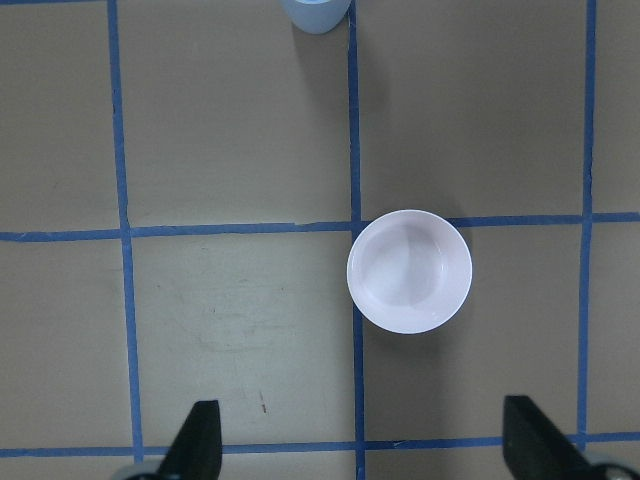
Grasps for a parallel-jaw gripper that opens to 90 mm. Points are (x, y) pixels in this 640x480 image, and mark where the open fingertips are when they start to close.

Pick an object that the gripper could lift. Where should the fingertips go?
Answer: [[420, 261], [477, 253]]

